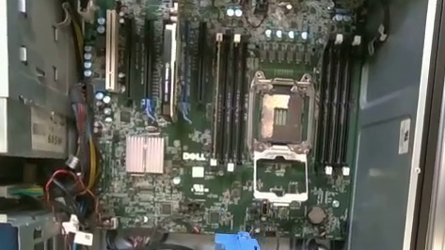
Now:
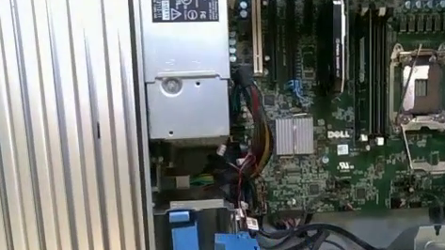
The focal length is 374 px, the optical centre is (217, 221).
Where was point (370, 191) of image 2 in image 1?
[224, 216]
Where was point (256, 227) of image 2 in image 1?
[89, 242]
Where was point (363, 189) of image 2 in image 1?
[217, 213]
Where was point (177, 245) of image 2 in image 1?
out of view
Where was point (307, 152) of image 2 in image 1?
[158, 172]
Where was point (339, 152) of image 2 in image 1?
[194, 174]
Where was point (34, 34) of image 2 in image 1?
out of view
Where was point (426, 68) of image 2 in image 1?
[286, 97]
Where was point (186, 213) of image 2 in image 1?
out of view
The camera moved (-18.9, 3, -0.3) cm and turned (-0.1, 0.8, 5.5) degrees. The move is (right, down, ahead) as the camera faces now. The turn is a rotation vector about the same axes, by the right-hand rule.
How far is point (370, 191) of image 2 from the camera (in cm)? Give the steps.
Same point in image 1: (224, 216)
Lens distortion: small
Corrected for the turn = (224, 216) rotated by (0.1, -0.8, -5.5) degrees = (218, 215)
Shift in x = 218 - 370 = -152 px
Pixels from centre = 218 - 217 = 1 px
Depth = (focal length * move right - pixels from centre * move ahead) / shift = (374 * (-18.9) - 1 * (-0.3)) / (-152) = (-7068.6 - (-0.3)) / (-152) = -7068.3 / (-152) = 46.5 cm
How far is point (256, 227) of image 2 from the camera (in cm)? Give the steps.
Same point in image 1: (89, 242)
Lens distortion: small
Corrected for the turn = (89, 242) rotated by (0.1, -0.8, -5.5) degrees = (86, 254)
Shift in x = 86 - 256 = -170 px
Pixels from centre = 86 - 217 = -131 px
Depth = (focal length * move right - pixels from centre * move ahead) / shift = (374 * (-18.9) - (-131) * (-0.3)) / (-170) = (-7068.6 - 39.3) / (-170) = -7107.9 / (-170) = 41.8 cm
